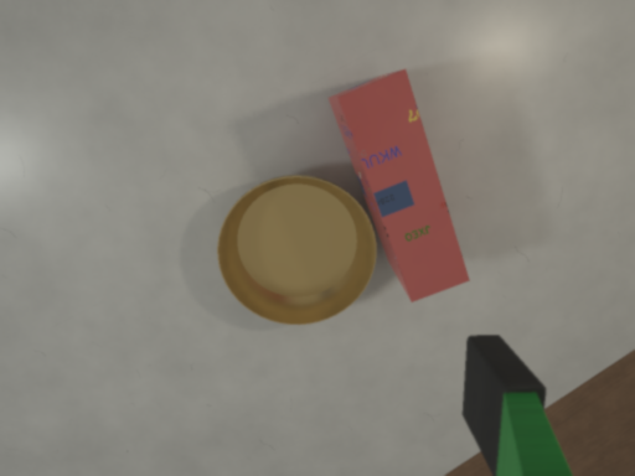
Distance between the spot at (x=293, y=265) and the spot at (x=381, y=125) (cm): 17
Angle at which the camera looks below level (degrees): 71
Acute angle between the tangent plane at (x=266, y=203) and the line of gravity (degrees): 90
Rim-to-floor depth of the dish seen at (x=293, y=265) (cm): 3
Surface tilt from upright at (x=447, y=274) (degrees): 90
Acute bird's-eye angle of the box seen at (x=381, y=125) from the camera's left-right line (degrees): 68
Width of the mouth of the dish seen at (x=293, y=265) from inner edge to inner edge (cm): 13
